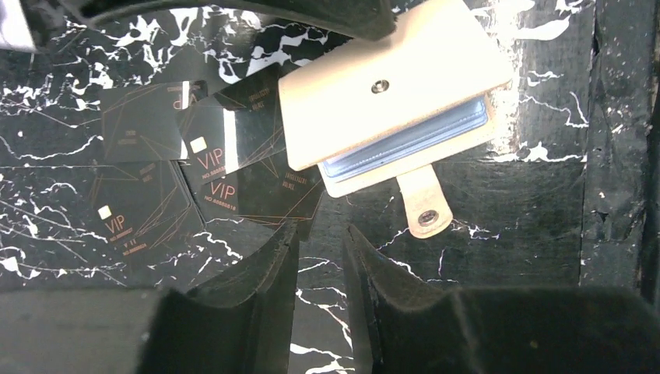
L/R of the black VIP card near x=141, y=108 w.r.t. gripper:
Left
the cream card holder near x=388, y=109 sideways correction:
3.2 centimetres to the right
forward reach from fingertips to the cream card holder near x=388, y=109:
4.4 centimetres
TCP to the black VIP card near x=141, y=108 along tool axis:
12.2 centimetres
